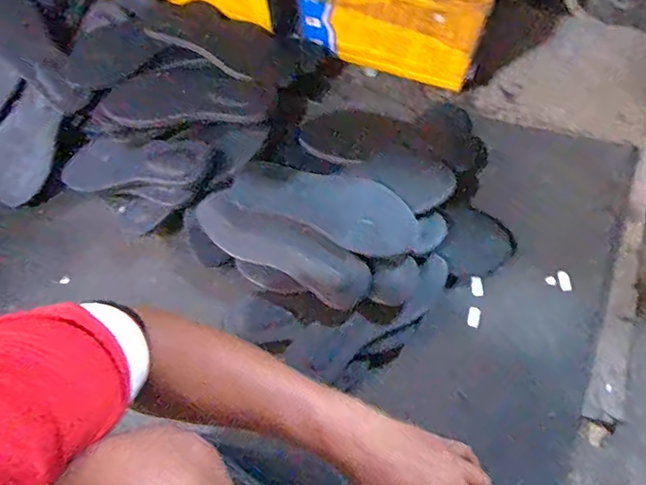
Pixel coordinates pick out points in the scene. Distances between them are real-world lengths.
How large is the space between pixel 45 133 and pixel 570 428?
845 millimetres

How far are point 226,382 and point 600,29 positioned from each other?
0.780 m

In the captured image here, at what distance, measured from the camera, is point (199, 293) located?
714mm

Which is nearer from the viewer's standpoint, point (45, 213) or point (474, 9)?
point (474, 9)

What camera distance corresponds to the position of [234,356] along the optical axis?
0.465 metres

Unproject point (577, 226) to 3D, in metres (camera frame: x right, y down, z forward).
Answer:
(0.357, -0.023, 0.719)

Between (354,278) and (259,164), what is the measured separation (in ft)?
0.664

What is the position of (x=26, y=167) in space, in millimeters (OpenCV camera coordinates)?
(-457, -116, 789)

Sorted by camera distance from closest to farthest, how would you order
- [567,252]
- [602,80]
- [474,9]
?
1. [474,9]
2. [567,252]
3. [602,80]

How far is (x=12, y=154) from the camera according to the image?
2.544 feet

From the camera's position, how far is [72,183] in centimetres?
75.4

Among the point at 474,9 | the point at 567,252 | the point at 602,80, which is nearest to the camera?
the point at 474,9

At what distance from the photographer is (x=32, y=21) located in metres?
0.802

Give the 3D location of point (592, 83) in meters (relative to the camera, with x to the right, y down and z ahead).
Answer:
(0.420, -0.249, 0.800)

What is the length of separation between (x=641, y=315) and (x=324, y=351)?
1.408 feet

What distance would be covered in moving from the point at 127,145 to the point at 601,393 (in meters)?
0.723

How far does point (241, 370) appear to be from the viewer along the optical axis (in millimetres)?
462

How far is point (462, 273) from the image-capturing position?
0.692 meters

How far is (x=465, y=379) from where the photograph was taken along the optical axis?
2.233ft

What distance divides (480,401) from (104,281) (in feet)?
1.800

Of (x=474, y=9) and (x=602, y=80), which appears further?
(x=602, y=80)

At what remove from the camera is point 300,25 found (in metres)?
0.777

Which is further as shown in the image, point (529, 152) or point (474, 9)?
point (529, 152)
